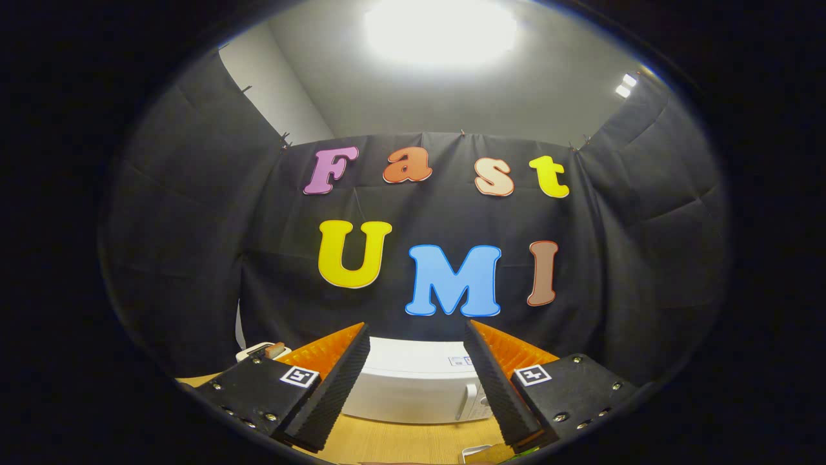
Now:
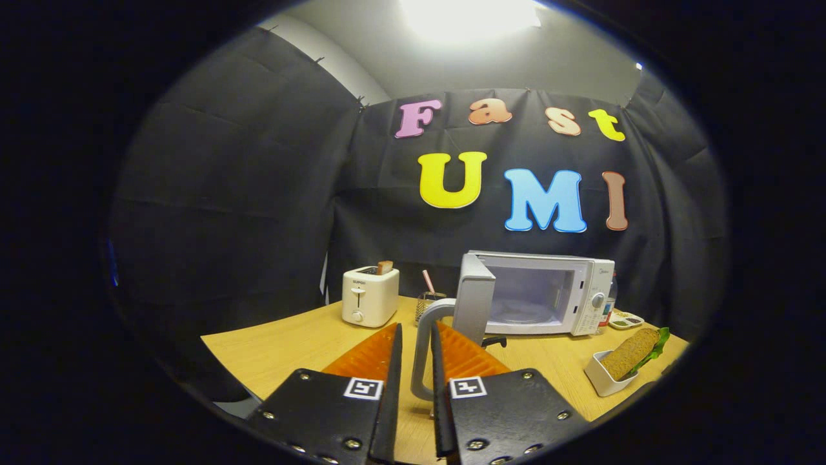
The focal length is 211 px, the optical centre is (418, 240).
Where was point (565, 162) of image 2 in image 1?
[486, 232]
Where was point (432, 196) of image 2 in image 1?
[330, 272]
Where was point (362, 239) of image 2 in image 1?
[268, 305]
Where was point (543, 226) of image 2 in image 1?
[448, 311]
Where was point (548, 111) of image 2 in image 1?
[479, 164]
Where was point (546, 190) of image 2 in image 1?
[455, 270]
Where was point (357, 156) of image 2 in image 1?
[265, 212]
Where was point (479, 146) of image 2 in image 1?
[386, 213]
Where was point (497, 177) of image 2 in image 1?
[403, 253]
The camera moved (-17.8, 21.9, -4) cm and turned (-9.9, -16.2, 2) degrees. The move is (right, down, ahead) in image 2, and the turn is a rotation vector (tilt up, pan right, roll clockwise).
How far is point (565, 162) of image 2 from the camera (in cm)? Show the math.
In image 1: (486, 232)
Lens distortion: too large to triangulate
Depth ≈ 69.9 cm
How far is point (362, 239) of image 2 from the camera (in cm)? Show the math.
In image 1: (268, 305)
Lens distortion: too large to triangulate
Depth ≈ 98.3 cm
